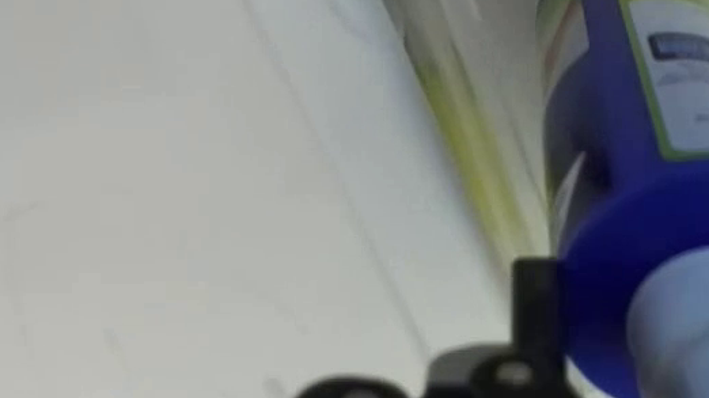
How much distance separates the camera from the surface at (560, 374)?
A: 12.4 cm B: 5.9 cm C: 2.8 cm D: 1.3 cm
A: 12.4 cm
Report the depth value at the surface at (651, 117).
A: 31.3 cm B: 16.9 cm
B: 16.9 cm
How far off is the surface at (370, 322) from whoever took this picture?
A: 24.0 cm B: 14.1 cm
A: 24.0 cm
